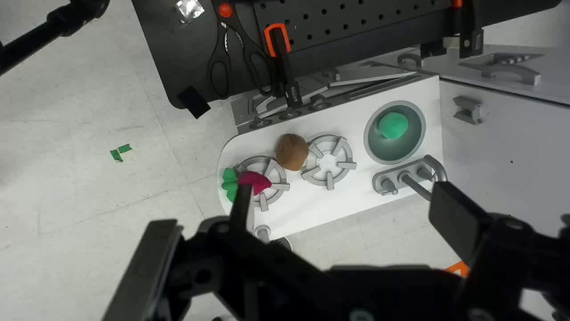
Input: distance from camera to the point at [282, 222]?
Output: 86.6 centimetres
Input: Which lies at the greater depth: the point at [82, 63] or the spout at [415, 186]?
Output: the point at [82, 63]
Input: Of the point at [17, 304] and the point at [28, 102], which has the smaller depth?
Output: the point at [28, 102]
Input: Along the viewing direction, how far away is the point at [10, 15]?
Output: 100.6 centimetres
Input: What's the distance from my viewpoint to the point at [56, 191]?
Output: 124.5 centimetres
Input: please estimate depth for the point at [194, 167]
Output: 132.5 centimetres
